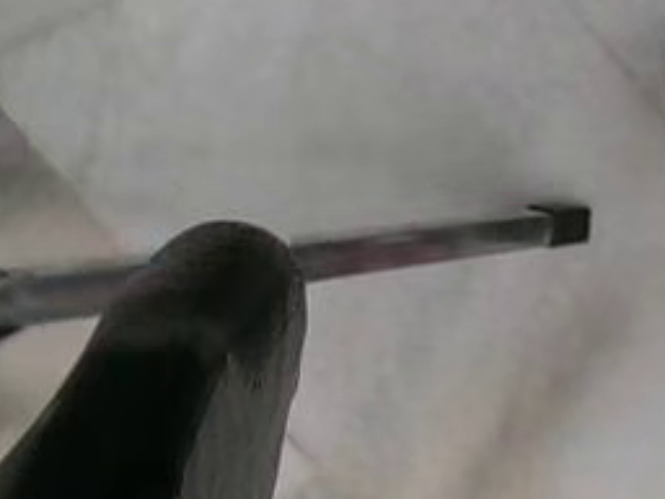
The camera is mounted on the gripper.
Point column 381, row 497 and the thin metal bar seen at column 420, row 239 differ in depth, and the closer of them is the thin metal bar seen at column 420, row 239.
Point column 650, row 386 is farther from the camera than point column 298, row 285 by 50.1 cm.
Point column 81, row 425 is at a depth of 6.9 cm.
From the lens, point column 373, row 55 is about 61.3 cm away.
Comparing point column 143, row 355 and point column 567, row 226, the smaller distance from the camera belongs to point column 143, row 355.
